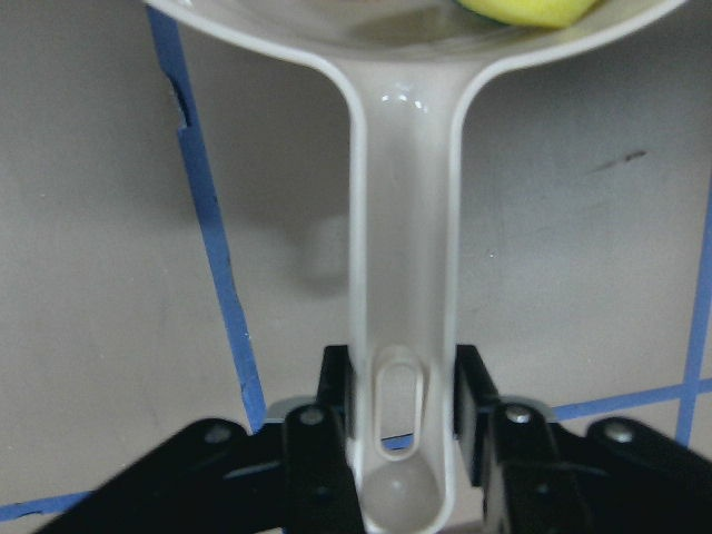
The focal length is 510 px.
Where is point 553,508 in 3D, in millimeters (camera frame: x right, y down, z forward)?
(30, 38, 79)

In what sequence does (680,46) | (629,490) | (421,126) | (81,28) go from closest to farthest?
1. (629,490)
2. (421,126)
3. (81,28)
4. (680,46)

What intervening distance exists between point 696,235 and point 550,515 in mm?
229

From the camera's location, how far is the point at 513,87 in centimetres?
22.3

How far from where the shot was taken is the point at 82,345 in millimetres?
232

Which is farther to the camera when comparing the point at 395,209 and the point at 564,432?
the point at 395,209

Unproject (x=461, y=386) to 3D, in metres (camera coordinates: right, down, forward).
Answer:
(0.027, 0.033, 0.139)

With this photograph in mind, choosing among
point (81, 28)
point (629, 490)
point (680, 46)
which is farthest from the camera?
point (680, 46)

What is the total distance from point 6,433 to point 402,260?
8.21 inches

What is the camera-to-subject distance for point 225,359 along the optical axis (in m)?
0.243

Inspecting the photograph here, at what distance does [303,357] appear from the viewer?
248 millimetres

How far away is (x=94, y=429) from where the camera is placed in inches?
9.67

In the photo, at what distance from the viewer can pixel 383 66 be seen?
6.05 inches

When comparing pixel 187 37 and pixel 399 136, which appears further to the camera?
pixel 187 37

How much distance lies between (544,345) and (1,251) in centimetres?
25.3

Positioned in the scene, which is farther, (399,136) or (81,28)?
(81,28)

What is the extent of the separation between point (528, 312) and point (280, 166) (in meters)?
0.139

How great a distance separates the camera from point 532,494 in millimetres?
82

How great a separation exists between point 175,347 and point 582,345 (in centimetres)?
20.1

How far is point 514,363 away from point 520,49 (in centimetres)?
16.1

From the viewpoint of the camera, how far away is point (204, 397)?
0.248 meters

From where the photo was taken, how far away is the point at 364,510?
157 mm

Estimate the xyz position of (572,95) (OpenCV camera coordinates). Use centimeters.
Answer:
(9.3, -7.5, 22.7)
